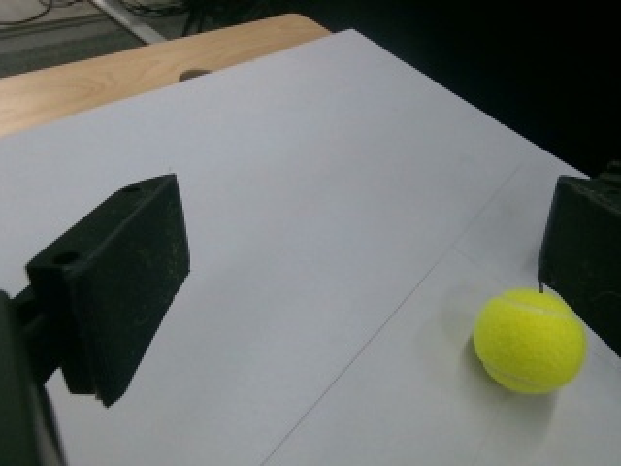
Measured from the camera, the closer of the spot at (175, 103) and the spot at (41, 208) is the spot at (41, 208).
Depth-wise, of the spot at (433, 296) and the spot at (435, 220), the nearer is the spot at (433, 296).
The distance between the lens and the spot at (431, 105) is five hundred twenty millimetres.
